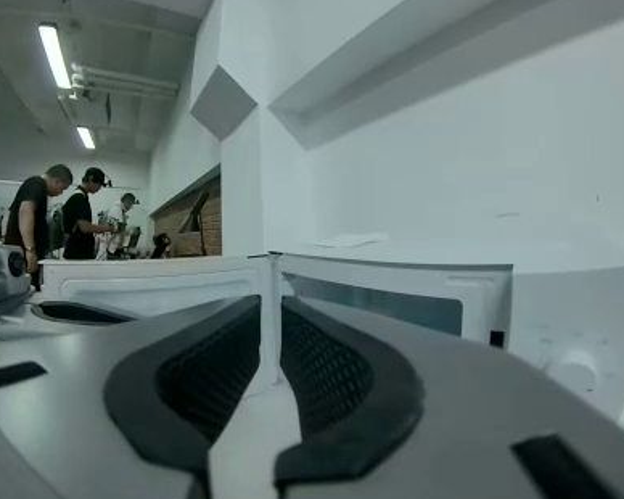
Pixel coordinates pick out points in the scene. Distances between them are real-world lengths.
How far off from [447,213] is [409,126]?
23.7cm

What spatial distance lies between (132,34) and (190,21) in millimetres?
768

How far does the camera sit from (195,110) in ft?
2.959

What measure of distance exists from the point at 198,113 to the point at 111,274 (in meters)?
0.949

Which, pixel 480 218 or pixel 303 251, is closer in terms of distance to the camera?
pixel 303 251

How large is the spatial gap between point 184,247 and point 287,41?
8.133 feet

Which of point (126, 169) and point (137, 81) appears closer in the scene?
point (137, 81)

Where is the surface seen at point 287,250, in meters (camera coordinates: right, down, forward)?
(-0.042, 0.002, 0.418)

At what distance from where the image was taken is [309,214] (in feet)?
2.849

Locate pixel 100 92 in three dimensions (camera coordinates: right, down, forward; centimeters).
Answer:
(-298.8, -205.0, 213.2)

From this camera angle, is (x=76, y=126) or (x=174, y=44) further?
(x=76, y=126)

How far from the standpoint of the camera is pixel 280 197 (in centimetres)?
79.6

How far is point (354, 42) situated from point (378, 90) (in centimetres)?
17.2

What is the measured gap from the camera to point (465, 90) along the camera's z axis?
43.0 centimetres

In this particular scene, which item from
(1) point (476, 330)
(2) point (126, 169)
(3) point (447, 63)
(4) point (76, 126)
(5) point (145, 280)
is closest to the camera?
(1) point (476, 330)

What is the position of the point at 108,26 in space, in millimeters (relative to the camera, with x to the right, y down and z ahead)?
(-2171, -2266, 1296)

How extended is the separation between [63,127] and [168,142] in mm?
3923

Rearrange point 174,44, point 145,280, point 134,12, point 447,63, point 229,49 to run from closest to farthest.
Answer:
point 145,280, point 447,63, point 229,49, point 134,12, point 174,44

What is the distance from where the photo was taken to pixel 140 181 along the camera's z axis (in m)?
4.645

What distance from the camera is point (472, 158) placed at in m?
0.464

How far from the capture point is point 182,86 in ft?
7.160

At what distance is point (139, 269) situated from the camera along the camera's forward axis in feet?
0.986

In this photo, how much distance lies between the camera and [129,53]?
1817 mm
